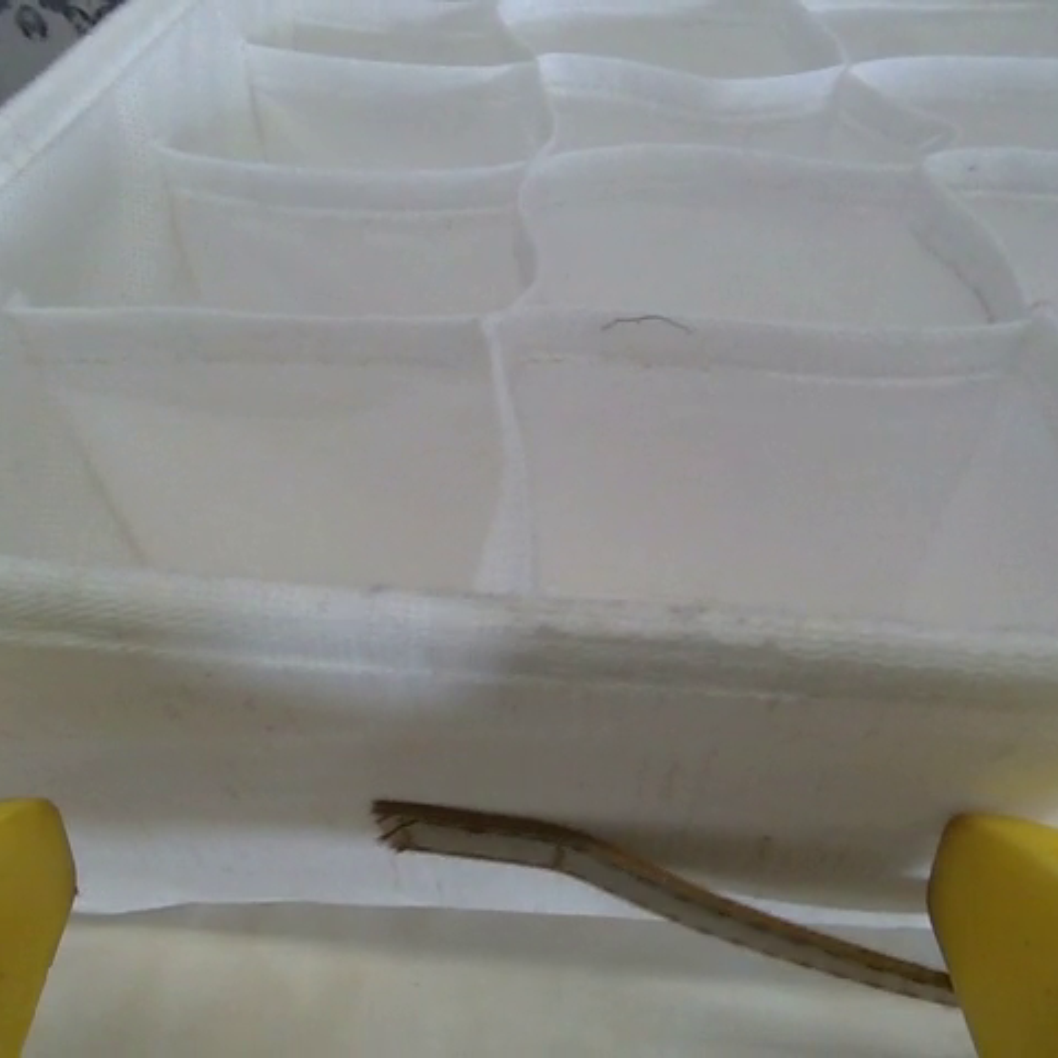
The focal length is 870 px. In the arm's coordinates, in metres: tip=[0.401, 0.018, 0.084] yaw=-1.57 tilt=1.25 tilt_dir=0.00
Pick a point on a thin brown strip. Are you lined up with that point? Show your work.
Thin brown strip: pixel (662, 884)
Spot straight below the gripper: (500, 863)
Error right in the image ≈ 0.019 m
Error up in the image ≈ 0.000 m
Image right, in the arm's axes = (cos(yaw), sin(yaw)) = (cos(-1.57), sin(-1.57)) = (0.001, -1.000)
Image up, in the arm's axes = (-sin(yaw), cos(yaw)) = (1.000, 0.001)
Move = error right * image right + error up * image up = 0.019 * (0.001, -1.000) + 0.000 * (1.000, 0.001) = (0.000, -0.019) m
Goal = tip + move = (0.401, 0.018) + (0.000, -0.019) = (0.401, -0.001) m
Length of the move = sqrt(0.000^2 + (-0.019)^2) = 0.019 m
Lined up (within 0.02 m)? 0.019 < 0.02, so yes
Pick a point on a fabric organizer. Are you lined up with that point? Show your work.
Fabric organizer: pixel (466, 640)
Spot straight below the gripper: (500, 863)
Error right in the image ≈ -0.003 m
Error up in the image ≈ 0.005 m
Image right, in the arm's axes = (cos(yaw), sin(yaw)) = (cos(-1.57), sin(-1.57)) = (0.001, -1.000)
Image up, in the arm's axes = (-sin(yaw), cos(yaw)) = (1.000, 0.001)
Move = error right * image right + error up * image up = -0.003 * (0.001, -1.000) + 0.005 * (1.000, 0.001) = (0.005, 0.003) m
Goal = tip + move = (0.401, 0.018) + (0.005, 0.003) = (0.406, 0.021) m
Length of the move = sqrt(0.005^2 + 0.003^2) = 0.006 m
Lined up (within 0.02 m)? 0.006 < 0.02, so yes
